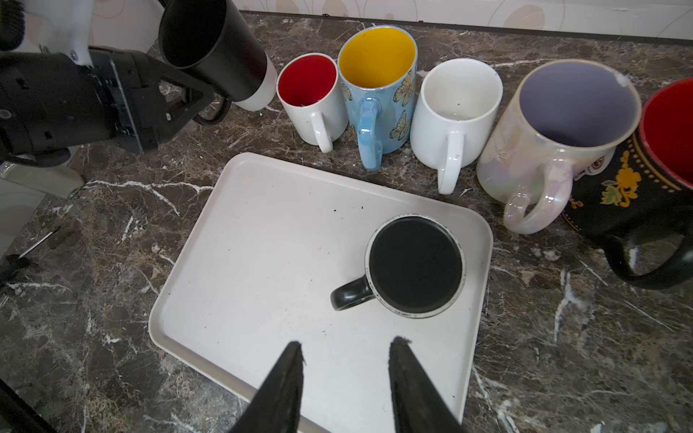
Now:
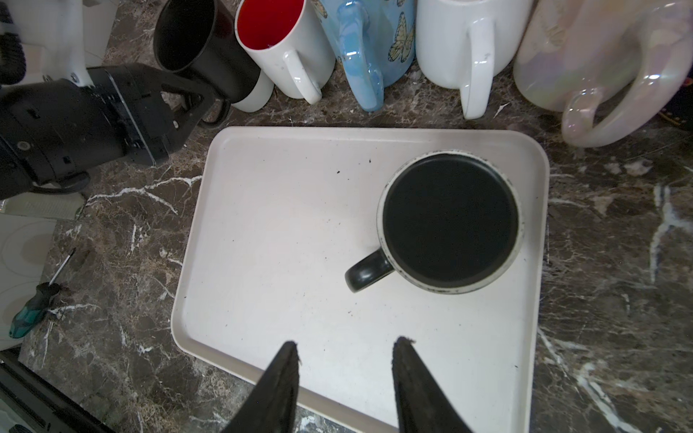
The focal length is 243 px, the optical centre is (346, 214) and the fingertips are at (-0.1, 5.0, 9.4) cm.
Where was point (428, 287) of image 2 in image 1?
[395, 310]
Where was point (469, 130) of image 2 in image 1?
[440, 202]
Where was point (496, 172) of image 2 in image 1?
[452, 237]
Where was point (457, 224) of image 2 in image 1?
[422, 267]
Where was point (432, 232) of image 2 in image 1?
[403, 270]
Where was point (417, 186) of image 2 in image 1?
[398, 235]
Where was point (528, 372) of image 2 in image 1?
[461, 402]
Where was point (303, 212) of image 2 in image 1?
[299, 237]
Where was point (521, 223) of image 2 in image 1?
[463, 275]
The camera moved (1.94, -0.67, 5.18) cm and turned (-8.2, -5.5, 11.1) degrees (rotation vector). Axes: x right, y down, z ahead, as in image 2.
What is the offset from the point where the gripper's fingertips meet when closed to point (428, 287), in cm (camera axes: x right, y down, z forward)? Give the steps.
In image 1: (395, 310)
Lens distortion: small, but non-square pixels can throw off triangulation
Depth by eye ≈ 13.8 cm
Right of the camera ≈ 4.7 cm
Down from the camera ≈ 3.9 cm
Offset = (right, down, depth) - fingertips = (4.7, 3.9, 13.8) - (-0.1, 5.0, 9.4) = (4.8, -1.1, 4.4) cm
Between the fingers? no
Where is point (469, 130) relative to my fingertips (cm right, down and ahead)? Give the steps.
In image 1: (440, 202)
Lens distortion: small, but non-square pixels can throw off triangulation
Depth by eye ≈ 22.5 cm
Right of the camera ≈ 11.5 cm
Down from the camera ≈ -7.3 cm
Offset = (right, down, depth) - fingertips = (11.5, -7.3, 22.5) - (-0.1, 5.0, 9.4) = (11.6, -12.3, 13.1) cm
Between the fingers? no
